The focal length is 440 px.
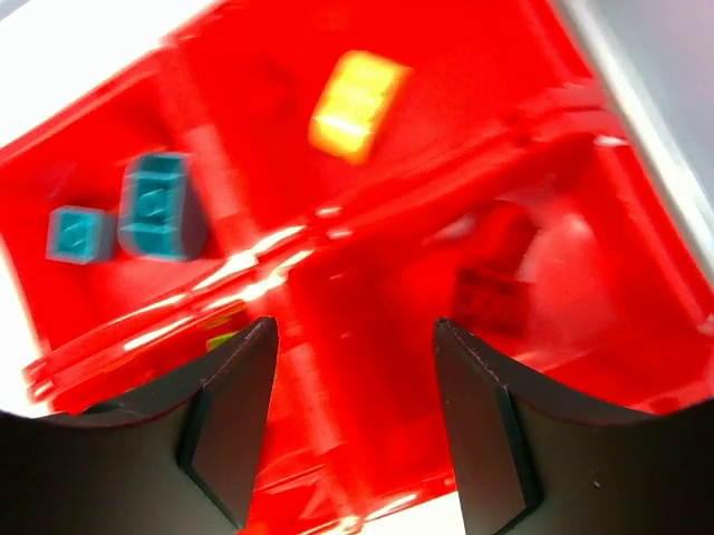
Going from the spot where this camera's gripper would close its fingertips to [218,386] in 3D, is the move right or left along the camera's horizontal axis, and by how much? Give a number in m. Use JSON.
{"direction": "left", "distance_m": 0.028}

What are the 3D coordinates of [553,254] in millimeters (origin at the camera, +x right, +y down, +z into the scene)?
(108, -6, 236)

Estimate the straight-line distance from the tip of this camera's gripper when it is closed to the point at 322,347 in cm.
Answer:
4.5

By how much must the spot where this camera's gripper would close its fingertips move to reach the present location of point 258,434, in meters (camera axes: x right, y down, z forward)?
(-0.027, 0.026, -0.027)

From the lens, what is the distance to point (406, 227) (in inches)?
7.83

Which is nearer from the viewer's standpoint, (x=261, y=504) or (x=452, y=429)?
(x=452, y=429)

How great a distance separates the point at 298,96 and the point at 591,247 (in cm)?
18.9

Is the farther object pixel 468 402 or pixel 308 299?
pixel 308 299

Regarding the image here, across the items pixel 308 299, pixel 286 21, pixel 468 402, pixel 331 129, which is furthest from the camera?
pixel 331 129

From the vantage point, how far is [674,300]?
0.604 ft

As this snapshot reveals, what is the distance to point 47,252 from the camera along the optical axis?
28.1cm

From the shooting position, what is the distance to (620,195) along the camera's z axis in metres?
0.190

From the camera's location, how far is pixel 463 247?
0.799 feet

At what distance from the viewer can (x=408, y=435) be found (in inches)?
8.18

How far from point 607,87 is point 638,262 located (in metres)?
0.109

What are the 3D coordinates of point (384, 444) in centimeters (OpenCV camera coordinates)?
(1.4, 8.0, 19.6)

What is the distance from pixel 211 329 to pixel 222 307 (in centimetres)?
4.7

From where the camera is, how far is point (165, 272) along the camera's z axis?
0.287 meters

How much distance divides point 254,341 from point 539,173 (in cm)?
14.9

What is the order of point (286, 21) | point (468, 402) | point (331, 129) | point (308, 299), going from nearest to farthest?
point (468, 402) < point (308, 299) < point (286, 21) < point (331, 129)

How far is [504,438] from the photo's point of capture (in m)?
0.075

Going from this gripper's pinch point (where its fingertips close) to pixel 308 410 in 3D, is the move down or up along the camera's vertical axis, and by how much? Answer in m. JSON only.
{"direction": "down", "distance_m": 0.040}

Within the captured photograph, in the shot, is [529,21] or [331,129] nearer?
[529,21]

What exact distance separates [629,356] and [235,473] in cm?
18.7

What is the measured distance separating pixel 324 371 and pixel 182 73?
15.2 centimetres

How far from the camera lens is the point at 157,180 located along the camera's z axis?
244 millimetres

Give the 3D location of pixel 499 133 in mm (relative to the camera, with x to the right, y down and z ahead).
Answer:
(58, -53, 174)
